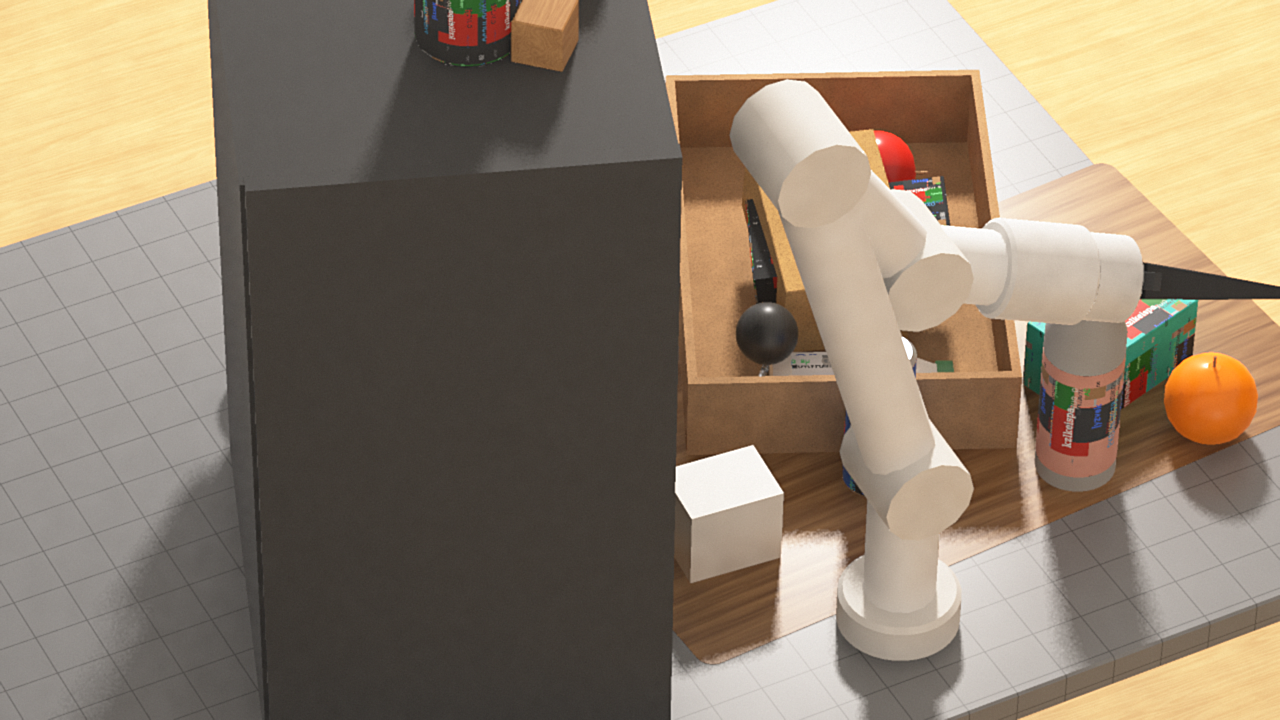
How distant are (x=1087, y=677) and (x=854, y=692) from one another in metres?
0.180

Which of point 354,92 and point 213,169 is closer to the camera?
point 354,92

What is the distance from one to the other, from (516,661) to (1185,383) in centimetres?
61.8

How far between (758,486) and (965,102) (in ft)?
1.717

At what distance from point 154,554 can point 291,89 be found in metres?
0.580

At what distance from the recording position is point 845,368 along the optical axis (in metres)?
4.109

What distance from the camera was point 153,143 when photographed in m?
5.770

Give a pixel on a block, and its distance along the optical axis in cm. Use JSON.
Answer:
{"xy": [545, 33], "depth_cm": 392.5}

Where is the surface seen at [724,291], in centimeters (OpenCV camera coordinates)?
(6.8, -5.5, 461.2)

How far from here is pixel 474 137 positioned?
12.766 ft

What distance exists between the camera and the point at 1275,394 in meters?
4.531

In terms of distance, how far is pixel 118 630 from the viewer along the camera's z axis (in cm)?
432.0

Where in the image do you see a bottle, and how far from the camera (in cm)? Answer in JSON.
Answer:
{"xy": [1080, 403], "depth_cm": 438.3}

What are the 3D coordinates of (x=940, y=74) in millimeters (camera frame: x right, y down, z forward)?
(248, -236, 4708)

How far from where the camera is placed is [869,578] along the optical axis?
428.8cm

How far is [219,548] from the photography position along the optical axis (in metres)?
4.387

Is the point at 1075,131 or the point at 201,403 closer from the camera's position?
the point at 201,403

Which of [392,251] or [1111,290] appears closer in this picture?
[392,251]

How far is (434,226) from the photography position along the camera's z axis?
3.888m
